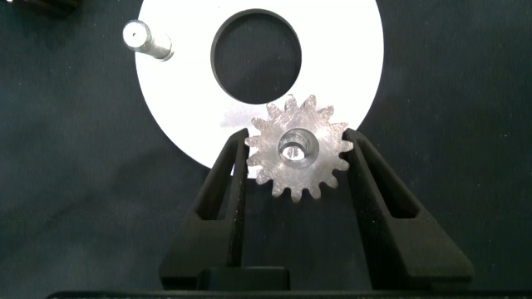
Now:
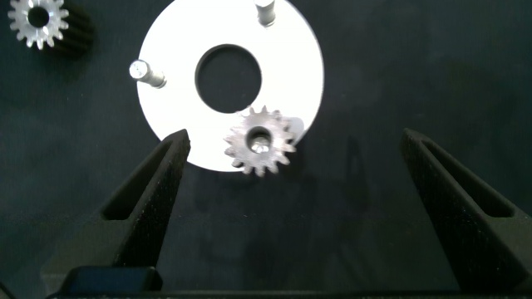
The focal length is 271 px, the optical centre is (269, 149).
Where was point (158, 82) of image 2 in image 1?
[162, 53]
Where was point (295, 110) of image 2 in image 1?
[343, 106]
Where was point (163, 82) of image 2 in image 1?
[169, 54]
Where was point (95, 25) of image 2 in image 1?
out of view
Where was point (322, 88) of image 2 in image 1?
[382, 78]
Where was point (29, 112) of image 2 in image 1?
[4, 83]
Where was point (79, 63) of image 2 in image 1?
[64, 24]
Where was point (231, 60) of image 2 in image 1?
[261, 31]
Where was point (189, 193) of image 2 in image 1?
[196, 200]
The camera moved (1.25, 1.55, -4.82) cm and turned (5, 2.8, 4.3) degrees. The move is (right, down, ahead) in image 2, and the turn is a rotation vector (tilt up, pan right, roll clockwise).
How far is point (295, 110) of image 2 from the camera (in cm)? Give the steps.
Match in image 1: (343, 106)
Lens distortion: small
Corrected for the turn = (343, 106) rotated by (-5, -2.8, -4.3) degrees = (326, 126)
Disparity in x = 326 - 295 = 31 px
Pixels from centre = 326 - 269 = 57 px
Depth = (focal length * move right - pixels from centre * move ahead) / disparity = (271 * 1.25 - 57 * (-4.82)) / 31 = (338.75 - (-274.74)) / 31 = 613.49 / 31 = 19.8 cm
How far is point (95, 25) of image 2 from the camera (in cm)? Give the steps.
Match in image 1: out of view, so can't triangulate
Estimated depth: about 20.7 cm
